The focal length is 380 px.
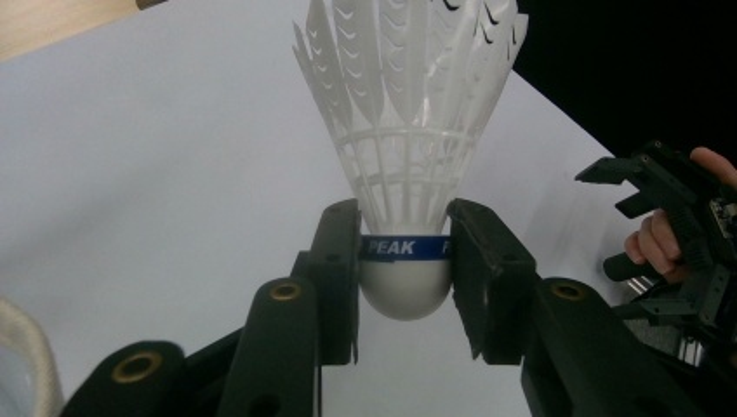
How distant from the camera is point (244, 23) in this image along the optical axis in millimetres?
355

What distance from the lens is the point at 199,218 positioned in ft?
0.88

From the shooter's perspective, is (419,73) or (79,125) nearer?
(419,73)

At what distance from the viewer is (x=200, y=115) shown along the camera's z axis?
301 mm

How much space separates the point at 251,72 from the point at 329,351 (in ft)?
1.02

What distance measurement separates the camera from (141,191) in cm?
26.2

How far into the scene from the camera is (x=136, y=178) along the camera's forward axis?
10.44 inches

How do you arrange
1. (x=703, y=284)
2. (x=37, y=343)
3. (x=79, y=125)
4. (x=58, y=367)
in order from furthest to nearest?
1. (x=79, y=125)
2. (x=703, y=284)
3. (x=58, y=367)
4. (x=37, y=343)

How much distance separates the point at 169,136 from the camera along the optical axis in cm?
28.6

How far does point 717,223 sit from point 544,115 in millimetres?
217

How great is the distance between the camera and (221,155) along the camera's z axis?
0.962ft

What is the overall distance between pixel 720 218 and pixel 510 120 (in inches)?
8.11

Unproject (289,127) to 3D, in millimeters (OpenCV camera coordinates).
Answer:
(-68, -69, 323)

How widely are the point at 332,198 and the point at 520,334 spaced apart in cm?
24.1

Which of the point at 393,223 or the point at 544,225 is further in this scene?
the point at 544,225

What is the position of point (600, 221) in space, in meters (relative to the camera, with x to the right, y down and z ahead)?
(0.245, 0.014, 0.397)

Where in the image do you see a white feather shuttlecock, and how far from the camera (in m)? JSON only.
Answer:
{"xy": [405, 164], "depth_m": 0.091}

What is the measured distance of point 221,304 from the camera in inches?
9.83
